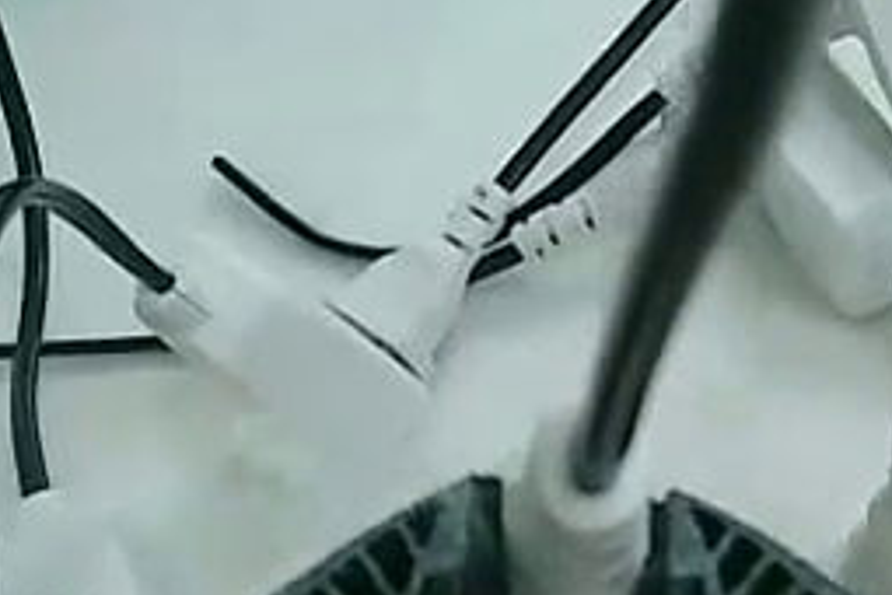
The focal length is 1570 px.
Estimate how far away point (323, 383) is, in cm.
27.5
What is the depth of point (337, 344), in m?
0.274
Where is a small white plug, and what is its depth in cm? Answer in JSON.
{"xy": [578, 544], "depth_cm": 12.4}
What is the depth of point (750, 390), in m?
0.278
